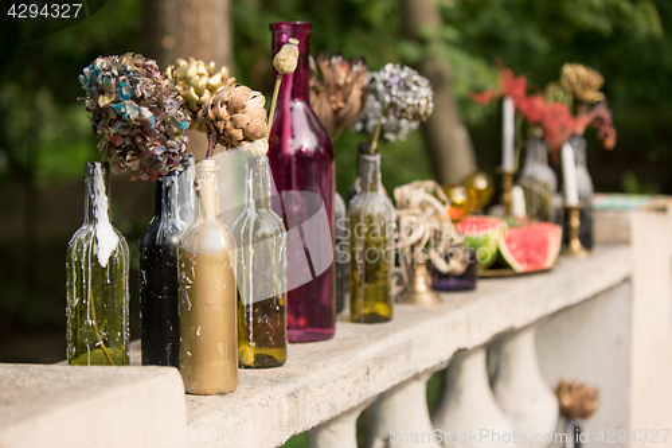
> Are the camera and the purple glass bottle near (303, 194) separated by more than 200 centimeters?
no
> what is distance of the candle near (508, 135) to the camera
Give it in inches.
It's 97.0 inches away.
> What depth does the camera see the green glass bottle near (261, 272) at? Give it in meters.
Roughly 1.459 meters.
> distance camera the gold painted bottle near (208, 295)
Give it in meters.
1.353 meters from the camera.
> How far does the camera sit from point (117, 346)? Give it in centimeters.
About 138.8 centimeters from the camera.
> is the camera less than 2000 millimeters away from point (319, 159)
yes
